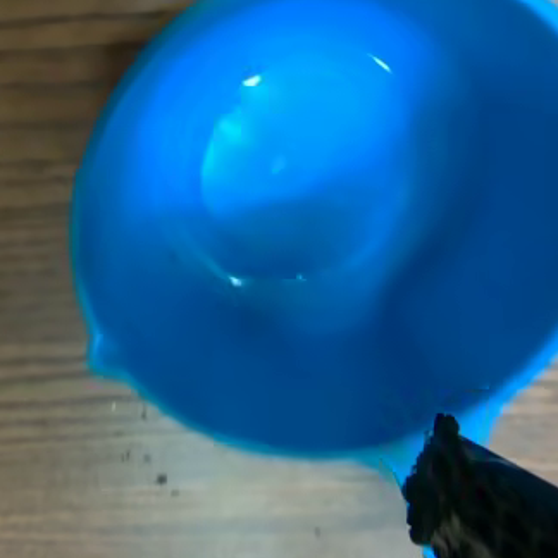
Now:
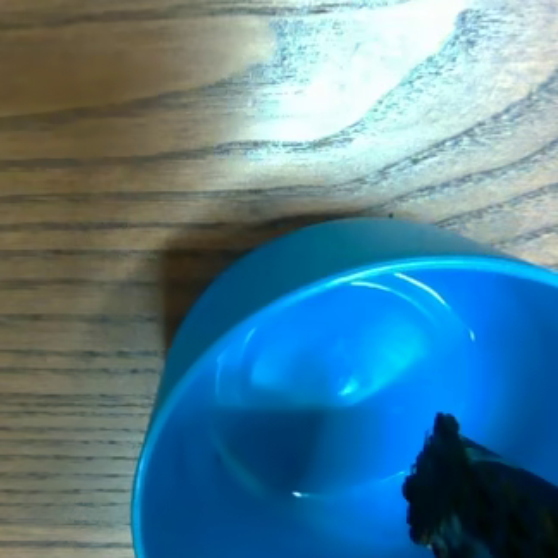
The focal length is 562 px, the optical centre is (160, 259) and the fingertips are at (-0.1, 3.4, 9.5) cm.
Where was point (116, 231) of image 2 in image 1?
[56, 26]
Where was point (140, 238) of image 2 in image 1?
[82, 32]
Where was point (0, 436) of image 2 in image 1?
out of view
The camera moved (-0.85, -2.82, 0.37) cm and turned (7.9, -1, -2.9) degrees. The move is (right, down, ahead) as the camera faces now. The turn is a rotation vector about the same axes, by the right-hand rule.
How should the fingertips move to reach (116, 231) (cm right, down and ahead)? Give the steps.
In image 1: (56, 26)
Lens distortion: small
With the camera's turn undone = (56, 26) rotated by (-7.9, 1, 2.9) degrees = (80, 109)
Disparity in y = 109 - 231 = -122 px
Pixels from centre = 109 - 259 = -150 px
Depth = (focal length * move down - pixels from centre * move ahead) / disparity = (562 * (-2.82) - (-150) * 0.37) / (-122) = (-1584.84 - (-55.5)) / (-122) = -1529.34 / (-122) = 12.5 cm
Right of the camera = (x - centre x) * depth / focal length = (116 - 160) * 12.5 / 562 = -1.0 cm
Down from the camera = (y - centre y) * depth / focal length = (231 - 259) * 12.5 / 562 = -0.6 cm
From the fingertips = (right, down, depth) - fingertips = (-1.0, -0.6, 12.5) - (-0.1, 3.4, 9.5) = (-0.9, -4.0, 3.0) cm
Would closing now pinch that exact spot? no
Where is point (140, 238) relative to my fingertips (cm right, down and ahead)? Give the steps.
In image 1: (82, 32)
Lens distortion: small
With the camera's turn undone = (82, 32) rotated by (-7.9, 1, 2.9) degrees = (104, 115)
Disparity in y = 115 - 238 = -123 px
Pixels from centre = 115 - 259 = -144 px
Depth = (focal length * move down - pixels from centre * move ahead) / disparity = (562 * (-2.82) - (-144) * 0.37) / (-123) = (-1584.84 - (-53.28)) / (-123) = -1531.56 / (-123) = 12.5 cm
Right of the camera = (x - centre x) * depth / focal length = (140 - 160) * 12.5 / 562 = -0.4 cm
Down from the camera = (y - centre y) * depth / focal length = (238 - 259) * 12.5 / 562 = -0.5 cm
From the fingertips = (right, down, depth) - fingertips = (-0.4, -0.5, 12.5) - (-0.1, 3.4, 9.5) = (-0.3, -3.9, 3.0) cm
Would closing now pinch that exact spot? no
